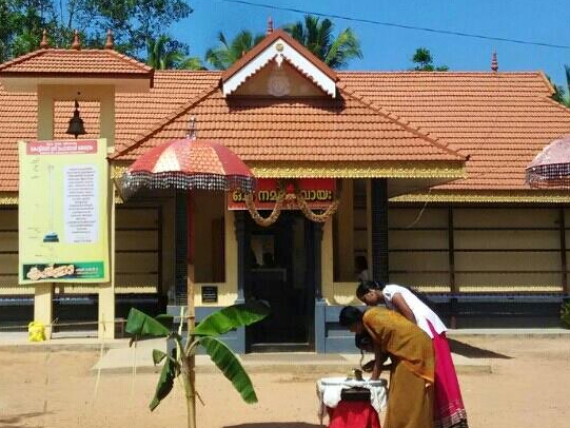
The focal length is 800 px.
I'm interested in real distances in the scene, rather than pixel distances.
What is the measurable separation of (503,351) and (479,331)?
7.84 ft

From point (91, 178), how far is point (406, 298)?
8952 mm

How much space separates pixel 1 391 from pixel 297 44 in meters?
7.46

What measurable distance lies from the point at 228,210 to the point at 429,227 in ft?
21.3

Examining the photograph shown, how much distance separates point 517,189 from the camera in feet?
56.2

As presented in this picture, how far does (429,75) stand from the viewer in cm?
2181

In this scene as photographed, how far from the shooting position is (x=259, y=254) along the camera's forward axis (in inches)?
548

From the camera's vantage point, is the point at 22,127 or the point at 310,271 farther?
the point at 22,127

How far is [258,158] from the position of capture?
13.0 meters

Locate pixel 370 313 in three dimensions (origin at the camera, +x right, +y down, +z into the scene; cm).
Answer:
(75, 88, 705)

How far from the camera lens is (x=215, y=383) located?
36.7ft

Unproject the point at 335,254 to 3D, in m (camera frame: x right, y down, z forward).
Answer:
(1.07, 0.86, 16.88)

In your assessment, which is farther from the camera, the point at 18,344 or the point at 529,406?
the point at 18,344

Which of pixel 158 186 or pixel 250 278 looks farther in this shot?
pixel 250 278

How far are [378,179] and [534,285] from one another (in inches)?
236

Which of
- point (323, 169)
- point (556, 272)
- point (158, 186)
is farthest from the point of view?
point (556, 272)

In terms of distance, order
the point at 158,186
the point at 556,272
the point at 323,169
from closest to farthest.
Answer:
the point at 158,186, the point at 323,169, the point at 556,272

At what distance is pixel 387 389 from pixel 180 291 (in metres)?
6.71

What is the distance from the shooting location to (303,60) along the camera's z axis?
14005 millimetres

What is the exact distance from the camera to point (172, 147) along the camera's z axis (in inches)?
315

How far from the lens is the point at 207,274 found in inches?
641

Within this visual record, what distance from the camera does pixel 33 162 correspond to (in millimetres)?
14740

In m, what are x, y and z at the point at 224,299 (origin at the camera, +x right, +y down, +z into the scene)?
(-1.00, 1.43, 13.14)
